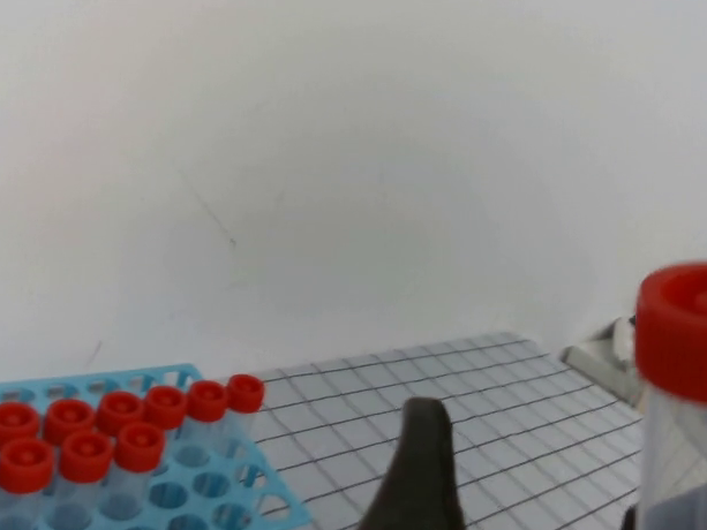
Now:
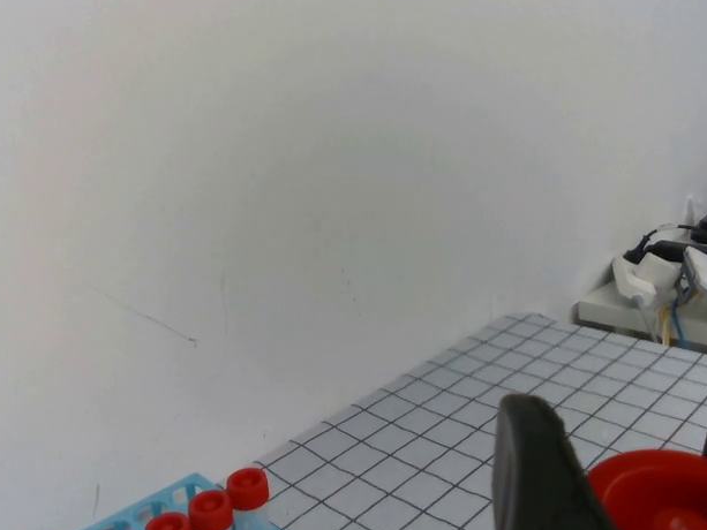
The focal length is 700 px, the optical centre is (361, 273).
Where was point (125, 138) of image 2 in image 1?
[246, 36]
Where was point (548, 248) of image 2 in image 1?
[567, 286]
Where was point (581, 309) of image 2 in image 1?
[572, 353]
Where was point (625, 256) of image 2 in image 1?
[630, 320]
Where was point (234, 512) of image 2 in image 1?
[227, 409]
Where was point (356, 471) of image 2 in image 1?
[329, 419]
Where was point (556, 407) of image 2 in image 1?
[525, 432]
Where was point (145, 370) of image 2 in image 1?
[181, 255]
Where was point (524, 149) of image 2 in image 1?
[584, 186]
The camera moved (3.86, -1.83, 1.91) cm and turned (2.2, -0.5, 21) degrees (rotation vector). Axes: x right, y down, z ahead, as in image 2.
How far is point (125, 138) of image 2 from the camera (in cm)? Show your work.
Match in image 1: (246, 36)
Lens distortion: small
Without the rotation = (246, 36) rotated by (-2.2, 0.5, -21) degrees = (182, 120)
Disparity in x = 182 − 125 = 57 px
Pixels from centre = 182 − 361 = -179 px
Depth = (focal length × move right − pixels from centre × move ahead) / disparity = (700 × 3.86 − (-179) × 1.91) / 57 = (2702 − (-341.89)) / 57 = 3043.89 / 57 = 53.4 cm
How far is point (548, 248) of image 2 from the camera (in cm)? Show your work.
Match in image 1: (567, 286)
Lens distortion: small
Without the rotation = (567, 286) rotated by (-2.2, 0.5, -21) degrees = (569, 236)
Disparity in x = 569 − 548 = 21 px
Pixels from centre = 569 − 361 = 208 px
Depth = (focal length × move right − pixels from centre × move ahead) / disparity = (700 × 3.86 − 208 × 1.91) / 21 = (2702 − 397.28) / 21 = 2304.72 / 21 = 109.7 cm
